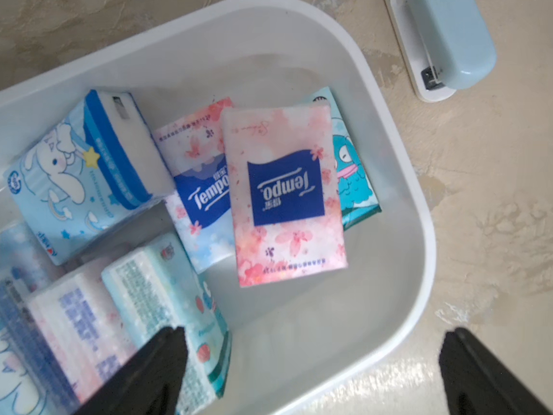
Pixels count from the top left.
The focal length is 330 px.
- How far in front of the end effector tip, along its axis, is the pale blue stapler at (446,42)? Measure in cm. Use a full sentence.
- In the pointing direction, the distance still to close between the jaws and the pale blue stapler at (446,42) is 11.9 cm.
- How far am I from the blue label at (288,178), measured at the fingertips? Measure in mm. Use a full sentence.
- Measured from the fingertips, the blue label at (288,178) is 70 mm away.
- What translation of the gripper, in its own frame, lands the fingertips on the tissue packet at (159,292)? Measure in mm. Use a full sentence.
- Measured from the fingertips in the gripper's frame, the tissue packet at (159,292) lies 69 mm left, 25 mm down and 40 mm forward.
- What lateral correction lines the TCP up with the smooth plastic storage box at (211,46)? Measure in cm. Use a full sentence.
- The arm's lateral step to align the jaws with the smooth plastic storage box at (211,46) is 5.0 cm left.
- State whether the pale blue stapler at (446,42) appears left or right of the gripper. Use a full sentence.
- From the hand's current position, the pale blue stapler at (446,42) is to the right.
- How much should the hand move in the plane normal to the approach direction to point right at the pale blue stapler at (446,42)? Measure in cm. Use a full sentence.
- To line the gripper up with the pale blue stapler at (446,42) in its own frame, it should move 6.9 cm right and 6.2 cm up.
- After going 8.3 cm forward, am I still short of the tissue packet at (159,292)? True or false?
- false
